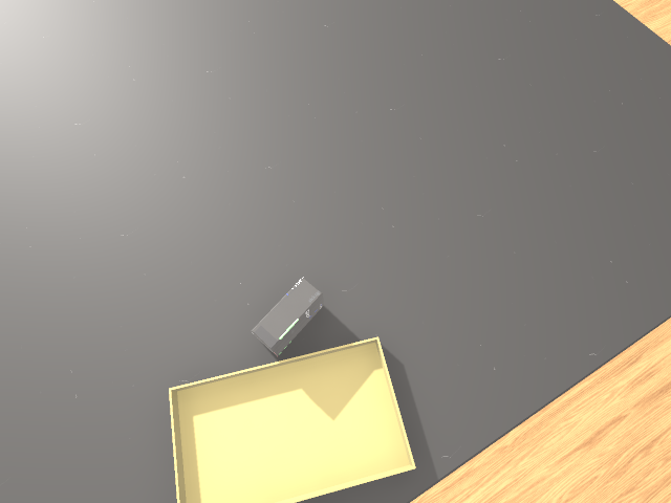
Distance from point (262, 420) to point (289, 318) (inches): 4
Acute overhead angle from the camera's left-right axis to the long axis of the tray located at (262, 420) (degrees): 14
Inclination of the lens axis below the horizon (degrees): 67
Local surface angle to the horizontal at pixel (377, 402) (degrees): 0
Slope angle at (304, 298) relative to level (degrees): 0
